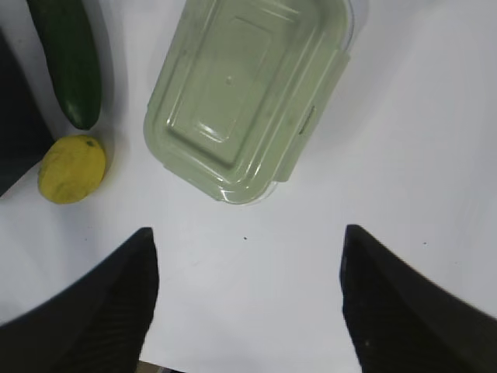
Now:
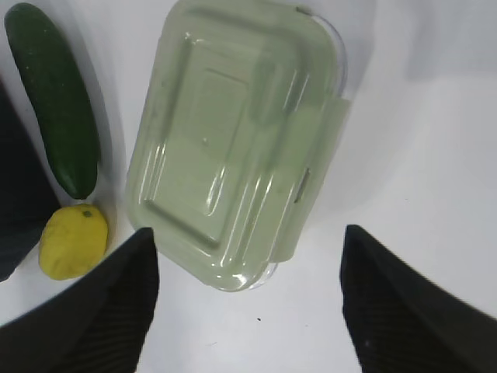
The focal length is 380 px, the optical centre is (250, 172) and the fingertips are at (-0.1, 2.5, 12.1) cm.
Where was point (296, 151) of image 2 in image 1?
[307, 91]
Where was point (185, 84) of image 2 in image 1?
[215, 28]
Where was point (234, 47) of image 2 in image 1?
[263, 0]
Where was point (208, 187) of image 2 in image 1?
[228, 118]
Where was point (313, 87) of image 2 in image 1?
[326, 41]
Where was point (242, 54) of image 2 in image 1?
[270, 7]
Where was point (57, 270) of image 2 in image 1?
[59, 194]
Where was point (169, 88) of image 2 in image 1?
[201, 29]
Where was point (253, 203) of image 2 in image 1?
[267, 131]
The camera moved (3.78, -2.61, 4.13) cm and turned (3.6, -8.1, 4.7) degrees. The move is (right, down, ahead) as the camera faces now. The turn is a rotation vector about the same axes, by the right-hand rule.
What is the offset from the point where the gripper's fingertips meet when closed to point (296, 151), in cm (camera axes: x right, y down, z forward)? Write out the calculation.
Same point in image 1: (307, 91)
Lens distortion: small
Corrected for the turn = (307, 91) rotated by (-3.6, 8.1, -4.7) degrees = (356, 107)
Shift in x = 356 - 296 = 60 px
Pixels from centre = 356 - 250 = 106 px
Depth = (focal length * move right - pixels from centre * move ahead) / shift = (380 * 3.78 - 106 * 4.13) / 60 = (1436.4 - 437.78) / 60 = 998.62 / 60 = 16.6 cm
Right of the camera = (x - centre x) * depth / focal length = (296 - 250) * 16.6 / 380 = 2.0 cm
Down from the camera = (y - centre y) * depth / focal length = (151 - 172) * 16.6 / 380 = -0.9 cm
Offset = (right, down, depth) - fingertips = (2.0, -0.9, 16.6) - (-0.1, 2.5, 12.1) = (2.1, -3.4, 4.5) cm
Between the fingers? no
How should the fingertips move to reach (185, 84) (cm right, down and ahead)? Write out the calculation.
Same point in image 1: (215, 28)
Lens distortion: small
Corrected for the turn = (215, 28) rotated by (-3.6, 8.1, -4.7) degrees = (259, 56)
Shift in x = 259 - 185 = 74 px
Pixels from centre = 259 - 250 = 9 px
Depth = (focal length * move right - pixels from centre * move ahead) / shift = (380 * 3.78 - 9 * 4.13) / 74 = (1436.4 - 37.17) / 74 = 1399.23 / 74 = 18.9 cm
Right of the camera = (x - centre x) * depth / focal length = (185 - 250) * 18.9 / 380 = -3.2 cm
Down from the camera = (y - centre y) * depth / focal length = (84 - 172) * 18.9 / 380 = -4.4 cm
Offset = (right, down, depth) - fingertips = (-3.2, -4.4, 18.9) - (-0.1, 2.5, 12.1) = (-3.1, -6.9, 6.8) cm
Between the fingers? no
